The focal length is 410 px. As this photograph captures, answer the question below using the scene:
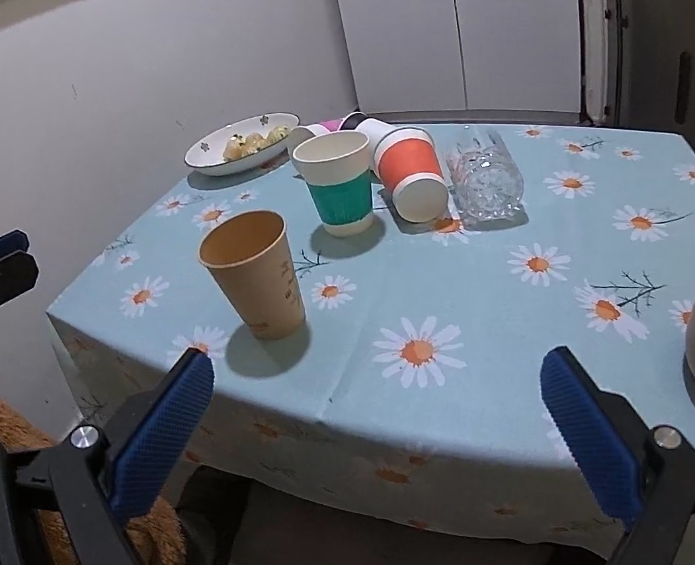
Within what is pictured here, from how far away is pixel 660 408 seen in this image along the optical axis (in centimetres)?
19.8

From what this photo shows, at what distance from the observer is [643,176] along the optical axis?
15.10 inches

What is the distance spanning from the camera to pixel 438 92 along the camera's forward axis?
1597 millimetres

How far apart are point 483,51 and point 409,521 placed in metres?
1.64

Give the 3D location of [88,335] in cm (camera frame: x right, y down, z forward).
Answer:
(-29.1, 6.6, 38.7)

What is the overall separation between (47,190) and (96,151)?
148 mm

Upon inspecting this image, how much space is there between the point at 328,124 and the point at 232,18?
0.81 meters

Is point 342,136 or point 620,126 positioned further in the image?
point 620,126

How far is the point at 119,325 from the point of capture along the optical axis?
1.266 ft

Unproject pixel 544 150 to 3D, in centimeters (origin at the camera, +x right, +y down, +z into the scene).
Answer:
(26.1, -17.1, 47.3)

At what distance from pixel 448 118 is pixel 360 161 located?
1502 millimetres

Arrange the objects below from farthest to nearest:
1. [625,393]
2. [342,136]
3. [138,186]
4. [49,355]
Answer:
1. [138,186]
2. [49,355]
3. [342,136]
4. [625,393]

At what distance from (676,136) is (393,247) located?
0.49 meters

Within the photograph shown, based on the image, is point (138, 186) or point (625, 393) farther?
point (138, 186)

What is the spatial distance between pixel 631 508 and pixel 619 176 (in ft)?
1.53

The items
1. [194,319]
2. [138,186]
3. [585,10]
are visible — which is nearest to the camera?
[194,319]

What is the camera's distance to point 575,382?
0.284 ft

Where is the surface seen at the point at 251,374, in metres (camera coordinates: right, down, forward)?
(-0.075, 0.072, 0.308)

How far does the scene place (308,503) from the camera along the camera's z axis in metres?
0.62

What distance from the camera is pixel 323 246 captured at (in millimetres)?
416

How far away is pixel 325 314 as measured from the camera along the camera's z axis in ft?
1.12

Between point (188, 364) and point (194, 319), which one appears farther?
point (194, 319)

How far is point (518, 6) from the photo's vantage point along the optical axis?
3.958 feet
